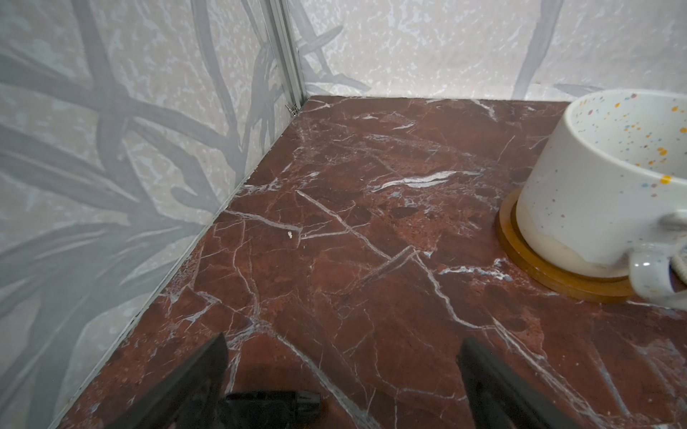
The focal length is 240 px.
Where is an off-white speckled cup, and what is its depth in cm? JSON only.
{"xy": [595, 178], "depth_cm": 13.2}
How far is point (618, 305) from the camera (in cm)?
17.4
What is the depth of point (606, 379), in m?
0.15
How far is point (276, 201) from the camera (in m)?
0.29
